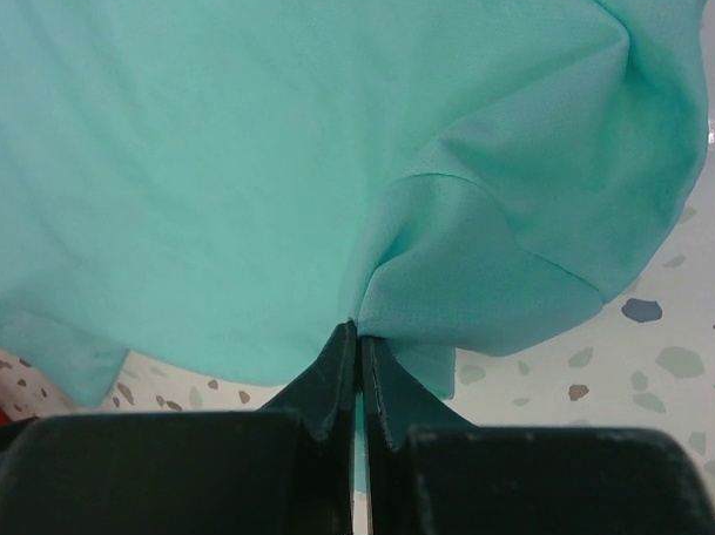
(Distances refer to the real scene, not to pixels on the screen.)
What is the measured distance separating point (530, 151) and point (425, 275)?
0.220ft

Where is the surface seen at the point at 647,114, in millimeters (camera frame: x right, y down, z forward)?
(107, -56, 168)

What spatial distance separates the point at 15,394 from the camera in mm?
419

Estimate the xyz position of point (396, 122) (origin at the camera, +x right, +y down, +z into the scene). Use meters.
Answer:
(0.017, -0.063, 0.202)

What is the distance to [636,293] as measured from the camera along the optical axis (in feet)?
0.65

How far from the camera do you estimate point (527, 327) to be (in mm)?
181

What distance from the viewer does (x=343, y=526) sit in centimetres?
7.1

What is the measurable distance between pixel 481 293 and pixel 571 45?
96 mm

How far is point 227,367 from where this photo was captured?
298mm

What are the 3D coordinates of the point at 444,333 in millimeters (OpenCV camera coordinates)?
(30, 23, 158)

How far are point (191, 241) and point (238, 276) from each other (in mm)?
35

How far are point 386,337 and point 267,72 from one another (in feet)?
0.47

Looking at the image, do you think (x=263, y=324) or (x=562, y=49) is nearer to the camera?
(x=562, y=49)

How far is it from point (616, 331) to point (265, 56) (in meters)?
0.20

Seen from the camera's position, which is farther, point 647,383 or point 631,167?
point 647,383

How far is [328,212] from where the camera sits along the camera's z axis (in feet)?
0.76

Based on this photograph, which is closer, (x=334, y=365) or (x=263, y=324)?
(x=334, y=365)

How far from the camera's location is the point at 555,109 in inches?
6.72

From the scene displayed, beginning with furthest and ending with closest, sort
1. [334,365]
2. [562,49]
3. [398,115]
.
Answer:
[398,115], [562,49], [334,365]

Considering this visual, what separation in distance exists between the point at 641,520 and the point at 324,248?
216mm

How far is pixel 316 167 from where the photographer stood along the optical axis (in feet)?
0.74

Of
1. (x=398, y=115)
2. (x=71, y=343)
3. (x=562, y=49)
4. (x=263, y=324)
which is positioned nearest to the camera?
(x=562, y=49)

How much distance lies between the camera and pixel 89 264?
0.993 feet
